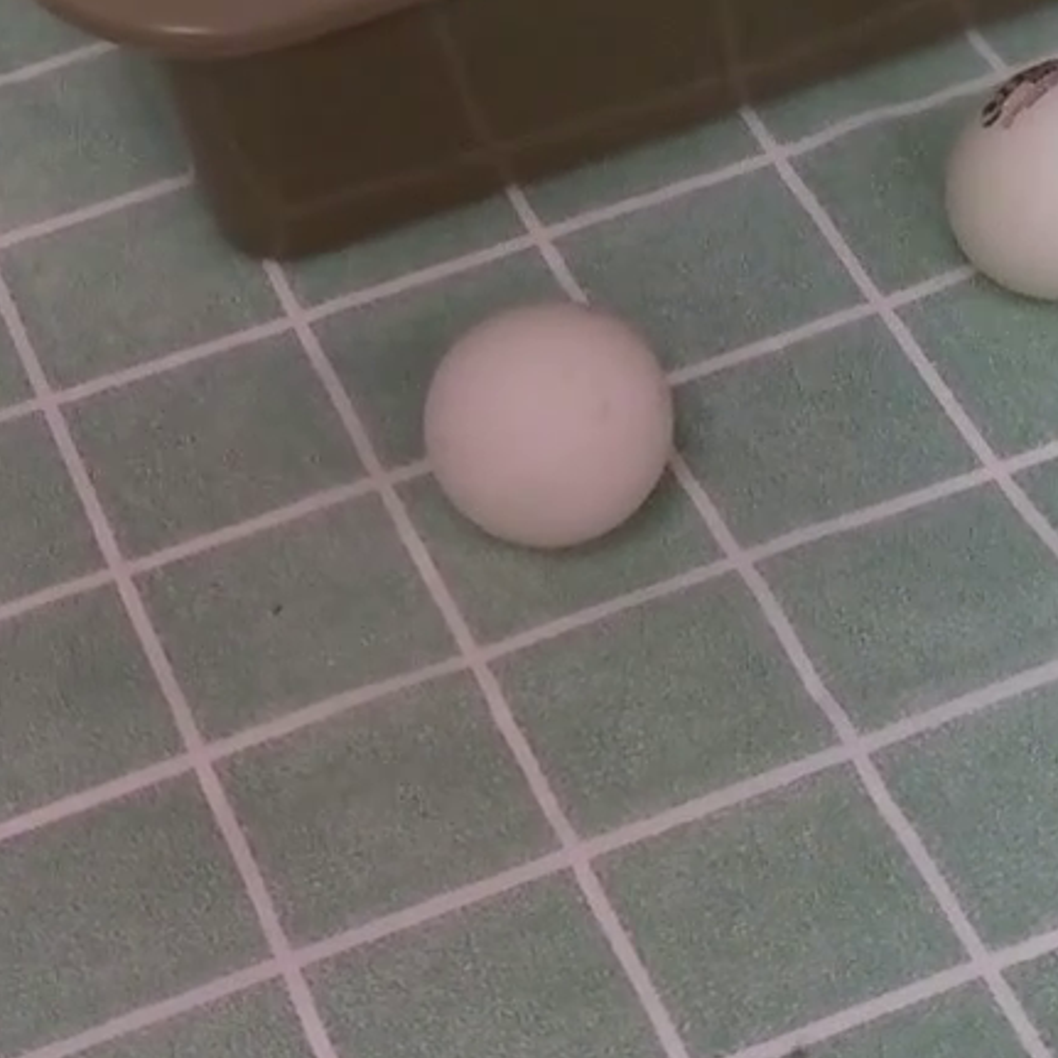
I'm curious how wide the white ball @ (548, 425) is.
3.9 centimetres
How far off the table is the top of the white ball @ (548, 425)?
3.5 centimetres
